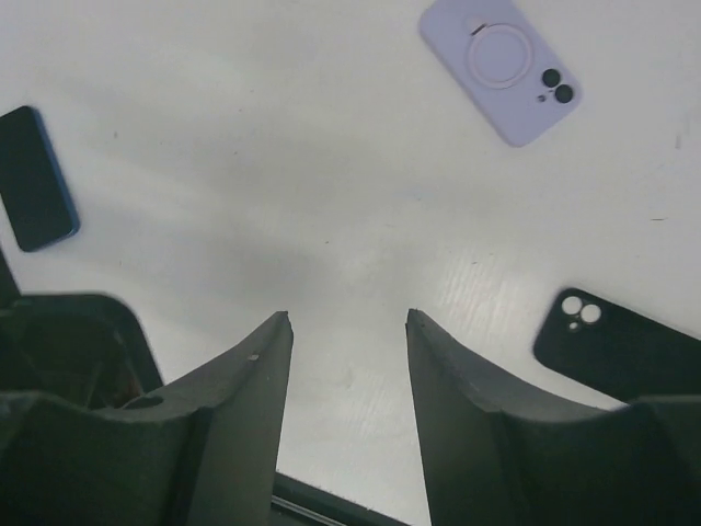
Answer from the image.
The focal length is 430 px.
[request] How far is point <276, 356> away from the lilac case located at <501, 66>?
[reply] 36.1 cm
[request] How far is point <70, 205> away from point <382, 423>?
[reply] 38.8 cm
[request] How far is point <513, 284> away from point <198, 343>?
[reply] 31.1 cm
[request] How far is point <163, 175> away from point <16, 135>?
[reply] 16.7 cm
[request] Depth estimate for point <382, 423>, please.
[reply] 41.0 cm
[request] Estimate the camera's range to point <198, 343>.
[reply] 43.2 cm
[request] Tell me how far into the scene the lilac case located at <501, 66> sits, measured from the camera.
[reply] 37.5 cm
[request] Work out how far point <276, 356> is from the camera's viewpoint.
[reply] 11.9 cm
